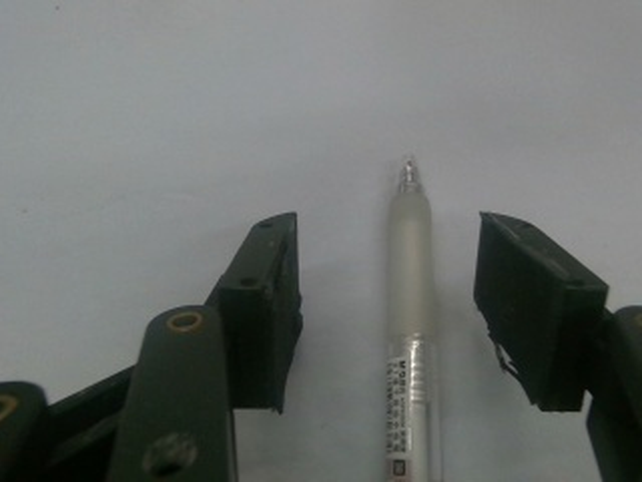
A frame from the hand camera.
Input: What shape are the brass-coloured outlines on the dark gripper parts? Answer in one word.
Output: Round
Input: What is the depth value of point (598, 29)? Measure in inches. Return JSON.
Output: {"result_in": 6.4}
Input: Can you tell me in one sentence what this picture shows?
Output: A pale, translucent pen lies on a plain light surface between the two dark jaws of a gripper.
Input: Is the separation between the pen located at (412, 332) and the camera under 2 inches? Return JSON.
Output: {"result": false}
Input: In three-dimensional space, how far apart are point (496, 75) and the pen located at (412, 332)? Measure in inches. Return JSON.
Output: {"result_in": 4.1}
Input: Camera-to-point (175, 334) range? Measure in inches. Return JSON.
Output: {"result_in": 2.5}
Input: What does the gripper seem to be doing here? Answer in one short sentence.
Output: It seems to be lining up to grasp a pen.
